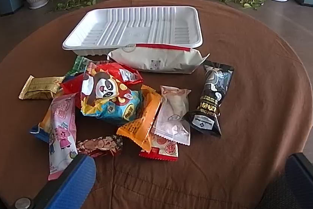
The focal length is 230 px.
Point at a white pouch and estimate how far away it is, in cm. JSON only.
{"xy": [157, 59], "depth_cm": 36.2}
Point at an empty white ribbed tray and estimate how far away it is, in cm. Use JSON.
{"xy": [134, 27], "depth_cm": 51.8}
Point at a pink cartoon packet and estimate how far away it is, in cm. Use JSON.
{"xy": [62, 133], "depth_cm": 19.9}
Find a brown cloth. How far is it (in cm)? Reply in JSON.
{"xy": [264, 99], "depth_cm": 35.4}
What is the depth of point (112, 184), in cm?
23.8
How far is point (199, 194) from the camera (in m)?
0.235
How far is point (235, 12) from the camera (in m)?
0.608
